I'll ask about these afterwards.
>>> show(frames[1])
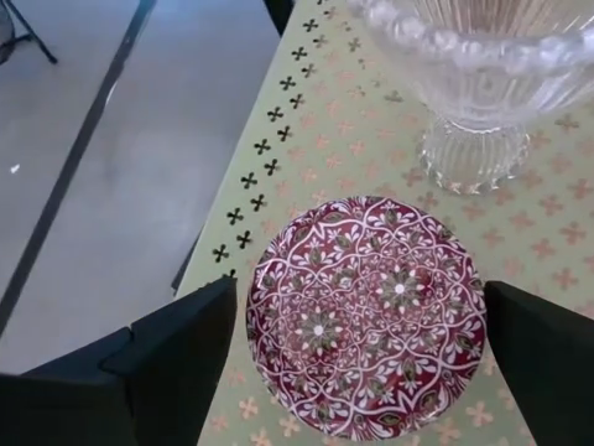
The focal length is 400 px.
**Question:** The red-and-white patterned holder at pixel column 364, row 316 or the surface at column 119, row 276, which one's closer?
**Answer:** the red-and-white patterned holder at pixel column 364, row 316

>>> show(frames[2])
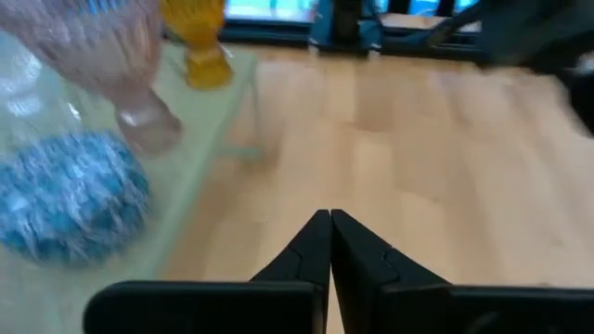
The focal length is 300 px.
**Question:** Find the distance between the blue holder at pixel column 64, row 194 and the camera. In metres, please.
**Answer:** 0.13 m

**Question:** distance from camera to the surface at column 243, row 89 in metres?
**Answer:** 0.25 m

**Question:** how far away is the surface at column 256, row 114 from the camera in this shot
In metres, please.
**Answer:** 0.43 m

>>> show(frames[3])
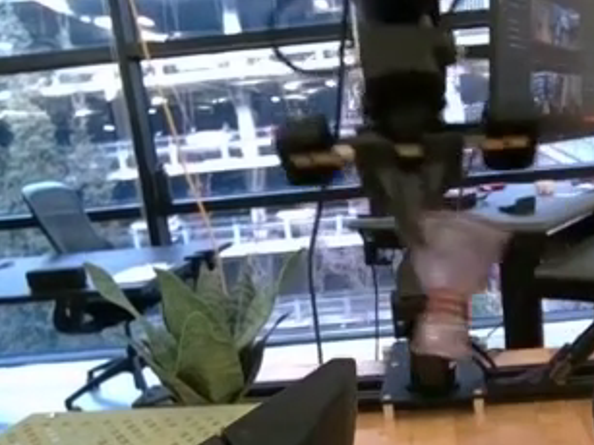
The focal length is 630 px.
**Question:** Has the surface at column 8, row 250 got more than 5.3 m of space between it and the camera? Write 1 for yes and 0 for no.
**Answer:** 0

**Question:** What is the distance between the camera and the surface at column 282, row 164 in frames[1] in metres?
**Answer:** 0.16 m

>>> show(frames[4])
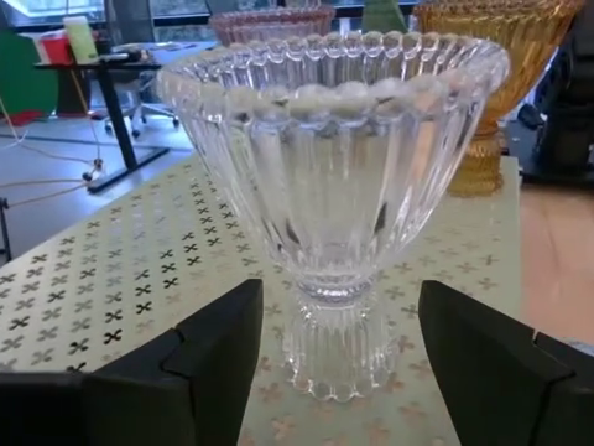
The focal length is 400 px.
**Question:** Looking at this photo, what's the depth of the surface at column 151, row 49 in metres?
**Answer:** 2.11 m

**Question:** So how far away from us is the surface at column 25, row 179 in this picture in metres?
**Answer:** 2.69 m

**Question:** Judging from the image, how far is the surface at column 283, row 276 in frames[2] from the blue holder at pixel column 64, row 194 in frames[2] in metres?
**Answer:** 0.12 m

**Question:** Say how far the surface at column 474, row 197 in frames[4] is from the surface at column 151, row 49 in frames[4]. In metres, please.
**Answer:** 2.27 m

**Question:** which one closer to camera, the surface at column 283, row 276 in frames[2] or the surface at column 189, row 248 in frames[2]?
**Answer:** the surface at column 283, row 276 in frames[2]

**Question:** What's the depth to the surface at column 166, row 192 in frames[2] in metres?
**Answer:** 0.17 m

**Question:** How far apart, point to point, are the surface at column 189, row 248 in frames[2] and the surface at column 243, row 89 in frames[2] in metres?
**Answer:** 0.16 m

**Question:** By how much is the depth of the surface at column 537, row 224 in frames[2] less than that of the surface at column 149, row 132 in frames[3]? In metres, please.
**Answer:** 3.16 m

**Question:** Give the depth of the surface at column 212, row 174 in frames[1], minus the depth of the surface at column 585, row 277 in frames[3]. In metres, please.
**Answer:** 0.35 m

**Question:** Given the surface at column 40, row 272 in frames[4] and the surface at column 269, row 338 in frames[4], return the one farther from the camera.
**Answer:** the surface at column 40, row 272 in frames[4]

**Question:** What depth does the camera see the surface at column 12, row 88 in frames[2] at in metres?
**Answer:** 0.18 m

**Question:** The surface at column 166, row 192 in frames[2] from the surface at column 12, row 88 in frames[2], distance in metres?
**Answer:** 0.11 m

